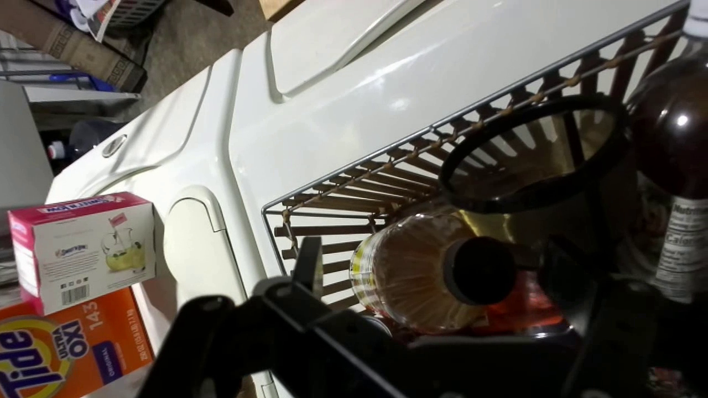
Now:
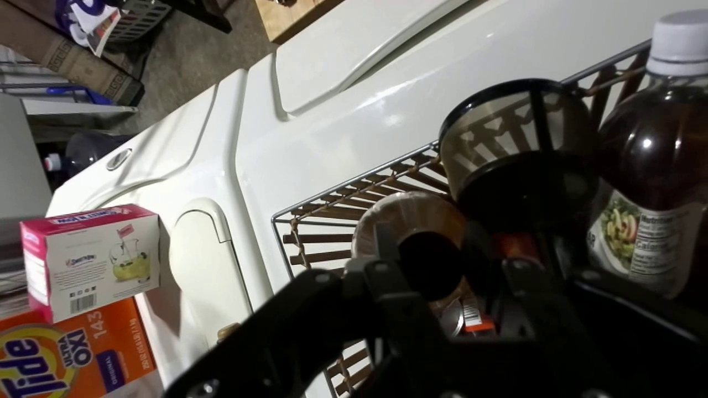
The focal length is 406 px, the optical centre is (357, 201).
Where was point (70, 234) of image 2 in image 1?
[59, 223]
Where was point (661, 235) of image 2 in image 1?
[696, 228]
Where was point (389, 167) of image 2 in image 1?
[386, 152]
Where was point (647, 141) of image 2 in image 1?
[682, 118]
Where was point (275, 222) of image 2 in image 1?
[266, 213]
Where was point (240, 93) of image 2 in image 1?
[234, 74]
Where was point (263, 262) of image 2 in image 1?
[259, 254]
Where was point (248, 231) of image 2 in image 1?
[243, 220]
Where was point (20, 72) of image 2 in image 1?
[23, 58]
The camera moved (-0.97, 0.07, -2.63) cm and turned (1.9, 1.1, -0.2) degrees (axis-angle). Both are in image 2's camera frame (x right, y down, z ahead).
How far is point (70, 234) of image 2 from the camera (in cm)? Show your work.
Same point in image 1: (59, 223)
Lens distortion: small
Corrected for the turn = (59, 223) rotated by (-1.9, -1.1, 0.2) degrees = (46, 236)
Disparity in x = 46 - 70 = -24 px
Pixels from centre = 46 - 357 = -311 px
Depth = (focal length * move right - pixels from centre * move ahead) / disparity = (406 * (-0.97) - (-311) * (-2.63)) / (-24) = (-393.82 - 817.93) / (-24) = -1211.75 / (-24) = 50.5 cm
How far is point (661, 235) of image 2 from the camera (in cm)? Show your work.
Same point in image 1: (696, 228)
Lens distortion: small
Corrected for the turn = (696, 228) rotated by (-1.9, -1.1, 0.2) degrees = (684, 242)
Disparity in x = 684 - 661 = 23 px
Pixels from centre = 684 - 357 = 327 px
Depth = (focal length * move right - pixels from centre * move ahead) / disparity = (406 * (-0.97) - 327 * (-2.63)) / 23 = (-393.82 - (-860.01)) / 23 = 466.19 / 23 = 20.3 cm
